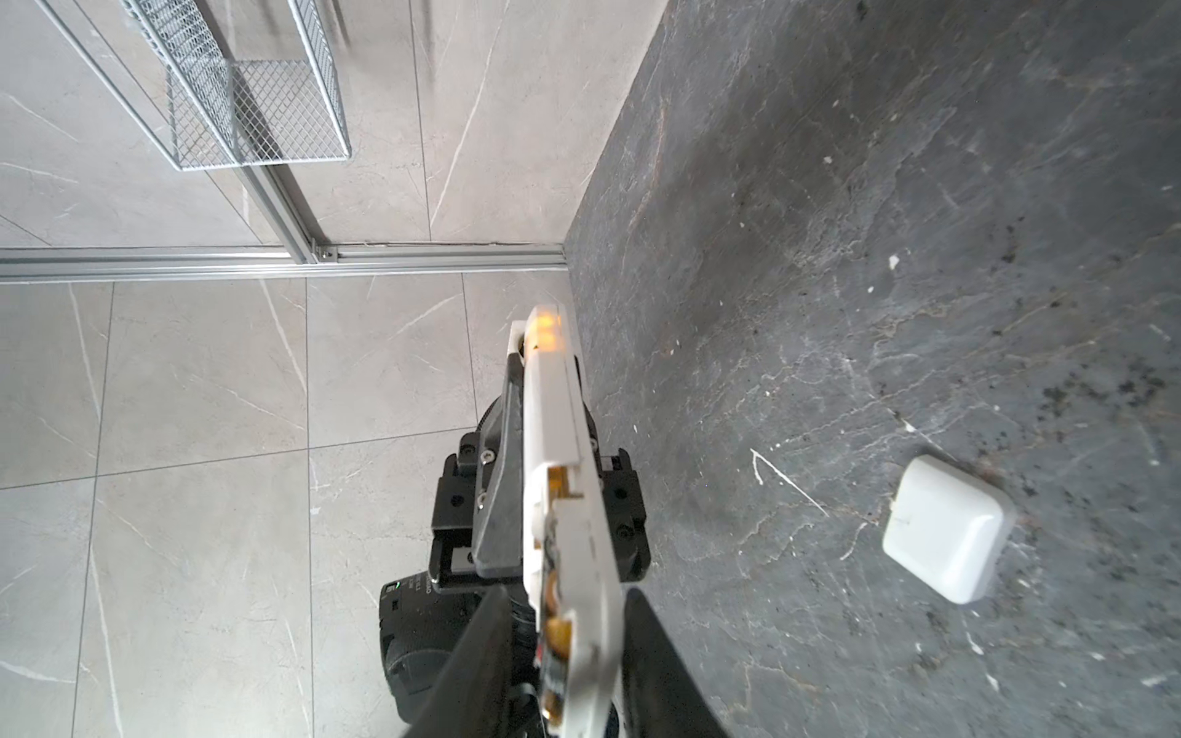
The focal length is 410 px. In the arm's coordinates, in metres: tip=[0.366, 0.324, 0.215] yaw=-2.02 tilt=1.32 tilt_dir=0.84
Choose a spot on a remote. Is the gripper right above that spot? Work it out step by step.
Remote: pixel (563, 447)
Going straight down, the gripper lands at: (1105, 490)
Gap right in the picture ~ -0.009 m
Gap up in the picture ~ 0.032 m
Picture right, in the arm's axes = (cos(yaw), sin(yaw)) = (cos(-2.02), sin(-2.02)) = (-0.434, -0.901)
Picture up, in the arm's axes = (-sin(yaw), cos(yaw)) = (0.901, -0.434)
Move = gap right * picture right + gap up * picture up = -0.009 * (-0.434, -0.901) + 0.032 * (0.901, -0.434) = (0.033, -0.006) m
New position = tip + move = (0.366, 0.324) + (0.033, -0.006) = (0.399, 0.318) m
Distance to move = sqrt(0.033**2 + (-0.006)**2) = 0.034 m
Lined up (within 0.02 m)? 0.034 >= 0.02, so no
